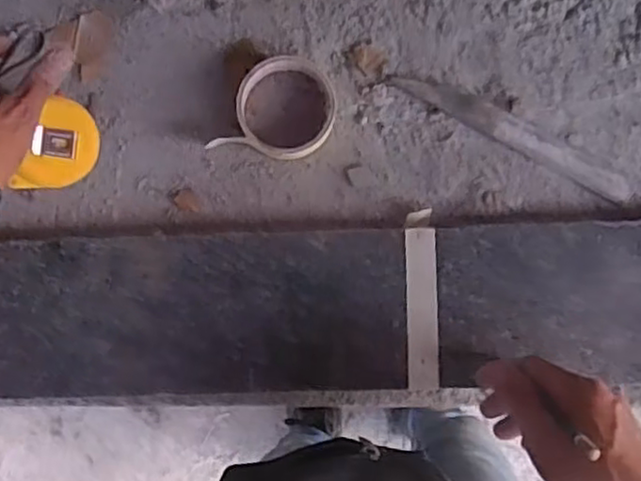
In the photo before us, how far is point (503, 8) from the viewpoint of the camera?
1.997 ft

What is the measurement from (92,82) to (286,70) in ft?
0.569

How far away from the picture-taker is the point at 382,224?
0.596 metres

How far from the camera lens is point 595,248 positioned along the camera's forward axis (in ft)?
1.901

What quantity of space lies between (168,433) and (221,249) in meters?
0.960

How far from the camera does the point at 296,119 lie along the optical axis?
0.596 m

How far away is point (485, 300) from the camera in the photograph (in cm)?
57.5

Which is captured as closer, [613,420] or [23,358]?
[613,420]

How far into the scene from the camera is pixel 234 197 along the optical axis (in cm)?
59.3

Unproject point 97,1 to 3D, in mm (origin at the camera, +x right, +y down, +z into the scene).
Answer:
(-201, -216, 601)

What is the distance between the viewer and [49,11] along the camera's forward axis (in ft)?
1.964

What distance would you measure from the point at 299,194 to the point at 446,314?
0.531ft

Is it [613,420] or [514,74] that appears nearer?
[613,420]

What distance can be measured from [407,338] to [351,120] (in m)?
0.196

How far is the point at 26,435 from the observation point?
1347mm

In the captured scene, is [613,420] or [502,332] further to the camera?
[502,332]

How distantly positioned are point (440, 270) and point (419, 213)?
5.2 centimetres

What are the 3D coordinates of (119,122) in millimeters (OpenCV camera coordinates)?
(-180, -105, 596)

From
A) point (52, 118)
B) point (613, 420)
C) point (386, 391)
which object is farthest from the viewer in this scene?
point (386, 391)

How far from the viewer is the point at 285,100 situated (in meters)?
0.598

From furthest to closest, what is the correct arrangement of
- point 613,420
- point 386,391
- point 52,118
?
1. point 386,391
2. point 52,118
3. point 613,420

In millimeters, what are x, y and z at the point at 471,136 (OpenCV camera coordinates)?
(131, -90, 603)

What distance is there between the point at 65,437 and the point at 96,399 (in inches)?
35.39
